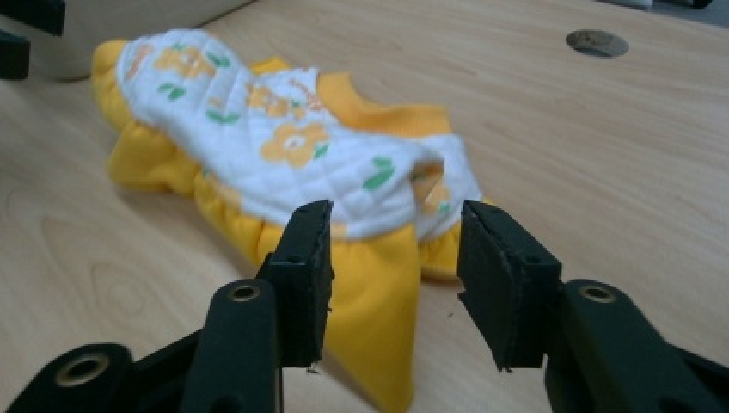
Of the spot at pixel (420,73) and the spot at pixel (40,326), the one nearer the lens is the spot at pixel (40,326).
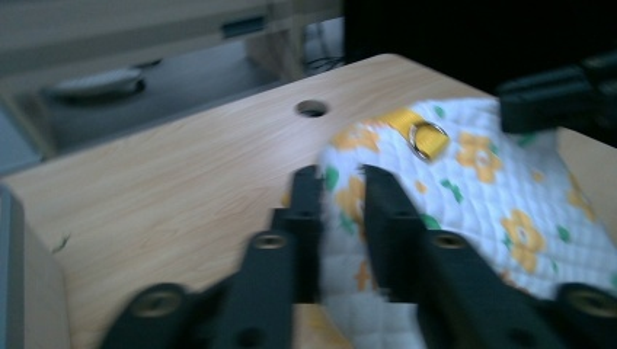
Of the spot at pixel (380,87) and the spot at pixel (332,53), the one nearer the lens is the spot at pixel (380,87).
